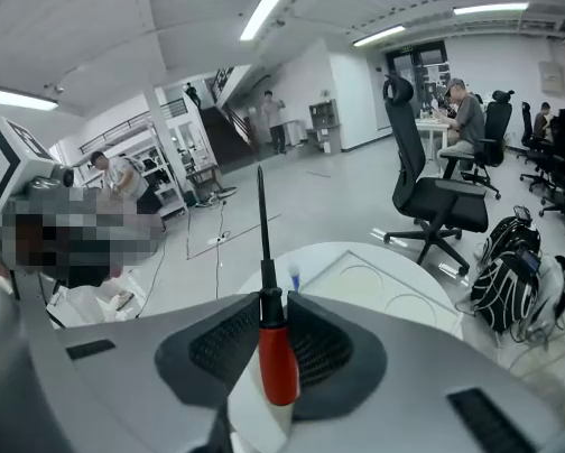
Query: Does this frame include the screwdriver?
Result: yes
